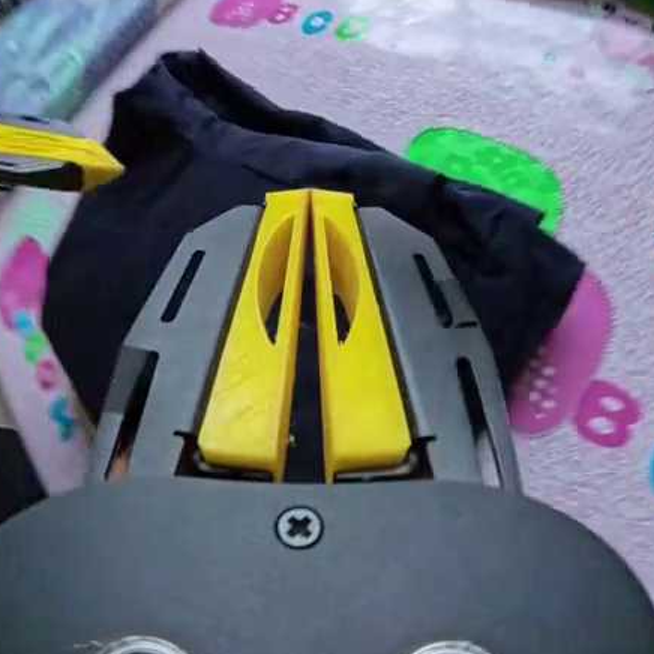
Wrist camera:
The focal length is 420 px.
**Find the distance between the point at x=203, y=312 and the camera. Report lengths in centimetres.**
Roughly 8.3 centimetres

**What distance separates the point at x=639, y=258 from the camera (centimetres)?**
Roughly 28.5 centimetres

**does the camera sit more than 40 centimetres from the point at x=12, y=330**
Yes

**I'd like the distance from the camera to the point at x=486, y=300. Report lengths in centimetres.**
Roughly 28.2 centimetres

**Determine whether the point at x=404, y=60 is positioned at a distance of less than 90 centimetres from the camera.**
Yes

